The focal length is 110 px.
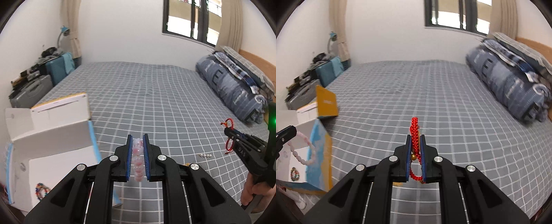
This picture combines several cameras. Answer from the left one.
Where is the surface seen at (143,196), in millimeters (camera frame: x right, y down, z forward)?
(18, 226, 222)

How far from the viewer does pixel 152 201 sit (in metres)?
0.209

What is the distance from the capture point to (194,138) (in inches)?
15.44

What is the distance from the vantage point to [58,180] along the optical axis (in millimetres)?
210

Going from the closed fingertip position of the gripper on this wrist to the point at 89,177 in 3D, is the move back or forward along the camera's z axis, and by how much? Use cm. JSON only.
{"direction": "back", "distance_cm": 7.2}

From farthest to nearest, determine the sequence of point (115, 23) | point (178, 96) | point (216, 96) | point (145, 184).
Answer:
point (115, 23)
point (216, 96)
point (178, 96)
point (145, 184)

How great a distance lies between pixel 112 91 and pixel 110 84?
0.111 metres

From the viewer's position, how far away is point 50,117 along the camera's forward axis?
39.2 cm

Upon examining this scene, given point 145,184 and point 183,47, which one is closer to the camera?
point 145,184

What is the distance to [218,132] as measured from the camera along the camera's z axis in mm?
415

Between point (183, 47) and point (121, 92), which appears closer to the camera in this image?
point (121, 92)

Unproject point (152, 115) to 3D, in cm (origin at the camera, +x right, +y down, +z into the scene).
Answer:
(7.5, 1.0, 51.0)

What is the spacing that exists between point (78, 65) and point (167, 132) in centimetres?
134.3

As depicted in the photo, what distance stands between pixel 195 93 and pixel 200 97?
2.53 inches

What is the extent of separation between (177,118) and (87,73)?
0.918 metres

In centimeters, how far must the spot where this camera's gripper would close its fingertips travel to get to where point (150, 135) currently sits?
28.4

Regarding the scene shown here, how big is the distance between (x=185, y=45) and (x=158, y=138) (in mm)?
1110

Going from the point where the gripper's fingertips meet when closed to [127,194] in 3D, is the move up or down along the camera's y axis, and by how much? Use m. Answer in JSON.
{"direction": "down", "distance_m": 0.187}

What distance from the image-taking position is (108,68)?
0.994 metres

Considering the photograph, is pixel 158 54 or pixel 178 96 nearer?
pixel 178 96

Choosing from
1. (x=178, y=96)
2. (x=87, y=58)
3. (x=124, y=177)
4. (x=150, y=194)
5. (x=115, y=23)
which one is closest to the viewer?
(x=124, y=177)

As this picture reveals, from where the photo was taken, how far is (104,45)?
995mm

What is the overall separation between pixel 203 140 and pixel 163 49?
3.354 ft

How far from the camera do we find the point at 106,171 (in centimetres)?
6.1

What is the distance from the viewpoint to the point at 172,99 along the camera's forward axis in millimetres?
650

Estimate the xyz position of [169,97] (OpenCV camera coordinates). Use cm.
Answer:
(21.5, -10.4, 67.4)

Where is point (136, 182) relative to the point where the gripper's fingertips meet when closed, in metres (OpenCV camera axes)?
(-0.002, 0.163, 0.127)
